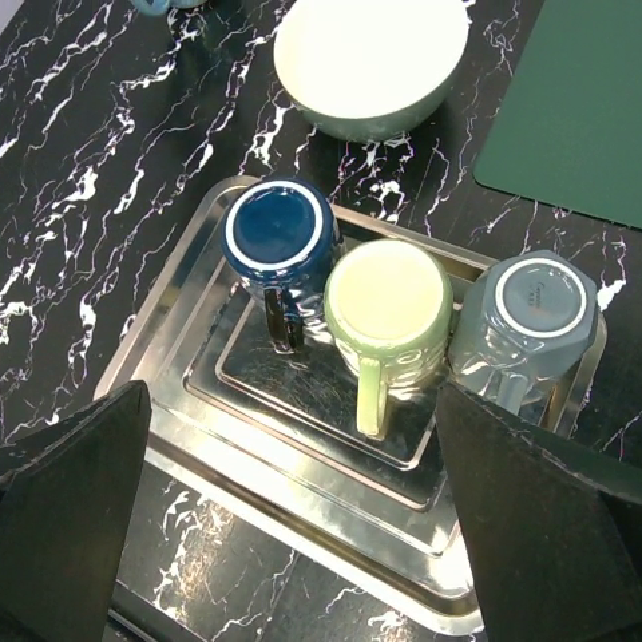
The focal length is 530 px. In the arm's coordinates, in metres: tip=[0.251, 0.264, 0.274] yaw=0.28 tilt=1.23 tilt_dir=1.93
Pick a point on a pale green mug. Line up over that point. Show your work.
Pale green mug: pixel (389, 293)
Where the gripper would land: (381, 469)
Offset right in the picture ≈ 0.021 m
Offset up in the picture ≈ 0.098 m
Picture right, in the arm's axes = (cos(yaw), sin(yaw)) = (cos(0.28), sin(0.28)) = (0.961, 0.276)
Picture up, in the arm's axes = (-sin(yaw), cos(yaw)) = (-0.276, 0.961)
Move = offset right · picture right + offset up · picture up = 0.021 · (0.961, 0.276) + 0.098 · (-0.276, 0.961) = (-0.007, 0.100) m
Target = tip + move = (0.251, 0.264) + (-0.007, 0.100) = (0.244, 0.364) m
Length of the move = √((-0.007)² + 0.100²) = 0.100 m
Lined up before moving (within 0.02 m)? 0.100 ≥ 0.02, so no
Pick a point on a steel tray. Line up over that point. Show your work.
Steel tray: pixel (253, 427)
Where the gripper would land: (381, 469)
Offset right in the picture ≈ -0.098 m
Offset up in the picture ≈ 0.035 m
Picture right, in the arm's axes = (cos(yaw), sin(yaw)) = (cos(0.28), sin(0.28)) = (0.961, 0.276)
Picture up, in the arm's axes = (-sin(yaw), cos(yaw)) = (-0.276, 0.961)
Move = offset right · picture right + offset up · picture up = -0.098 · (0.961, 0.276) + 0.035 · (-0.276, 0.961) = (-0.104, 0.007) m
Target = tip + move = (0.251, 0.264) + (-0.104, 0.007) = (0.147, 0.271) m
Length of the move = √((-0.104)² + 0.007²) = 0.104 m
Lined up before moving (within 0.02 m)? 0.104 ≥ 0.02, so no
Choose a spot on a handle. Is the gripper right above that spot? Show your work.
Handle: pixel (371, 381)
Where the gripper would land: (381, 469)
Offset right in the picture ≈ 0.003 m
Offset up in the picture ≈ 0.048 m
Picture right, in the arm's axes = (cos(yaw), sin(yaw)) = (cos(0.28), sin(0.28)) = (0.961, 0.276)
Picture up, in the arm's axes = (-sin(yaw), cos(yaw)) = (-0.276, 0.961)
Move = offset right · picture right + offset up · picture up = 0.003 · (0.961, 0.276) + 0.048 · (-0.276, 0.961) = (-0.010, 0.047) m
Target = tip + move = (0.251, 0.264) + (-0.010, 0.047) = (0.241, 0.311) m
Length of the move = √((-0.010)² + 0.047²) = 0.048 m
Lined up (within 0.02 m)? 0.048 ≥ 0.02, so no
